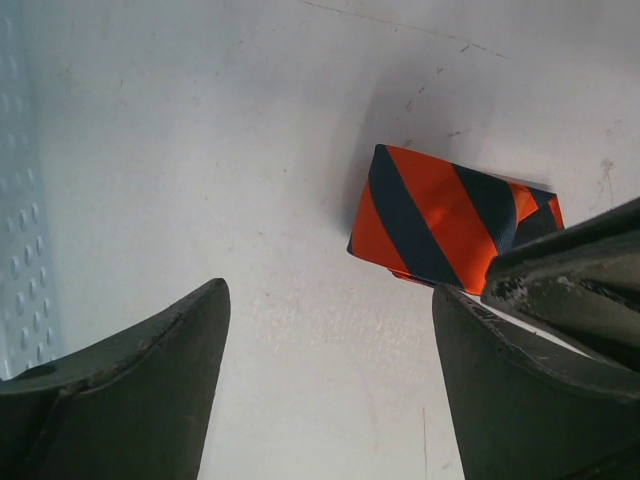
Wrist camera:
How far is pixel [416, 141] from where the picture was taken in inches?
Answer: 9.8in.
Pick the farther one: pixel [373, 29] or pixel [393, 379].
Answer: Pixel [393, 379].
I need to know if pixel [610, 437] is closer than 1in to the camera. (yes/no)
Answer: No.
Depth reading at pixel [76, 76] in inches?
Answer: 7.9in.
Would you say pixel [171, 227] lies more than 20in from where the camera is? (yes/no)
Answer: No.
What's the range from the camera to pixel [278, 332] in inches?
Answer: 10.2in.
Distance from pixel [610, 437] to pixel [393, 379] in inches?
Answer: 9.7in.
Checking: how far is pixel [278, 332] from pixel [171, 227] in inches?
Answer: 3.4in.
